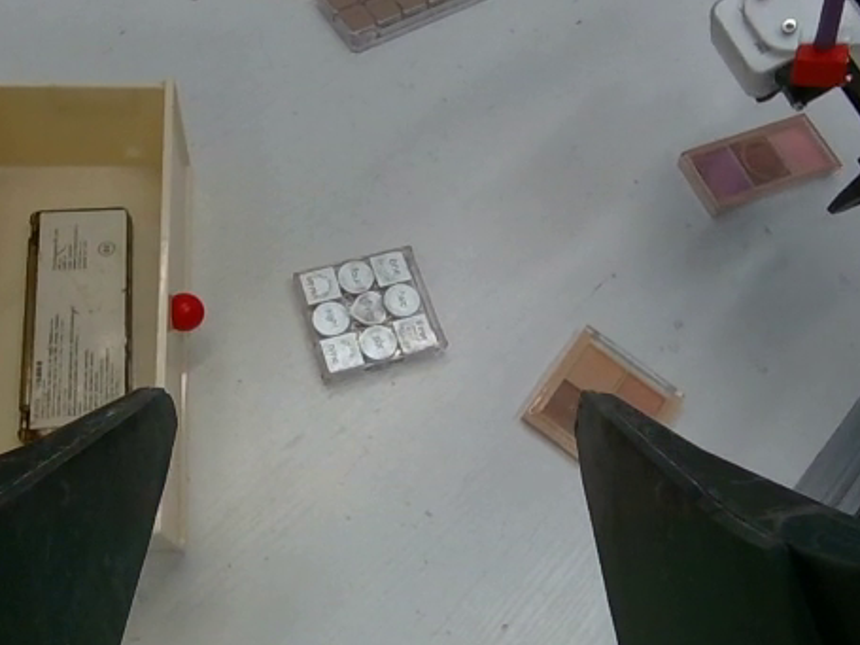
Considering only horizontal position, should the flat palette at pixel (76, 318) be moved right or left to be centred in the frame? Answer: right
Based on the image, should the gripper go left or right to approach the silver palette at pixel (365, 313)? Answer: left
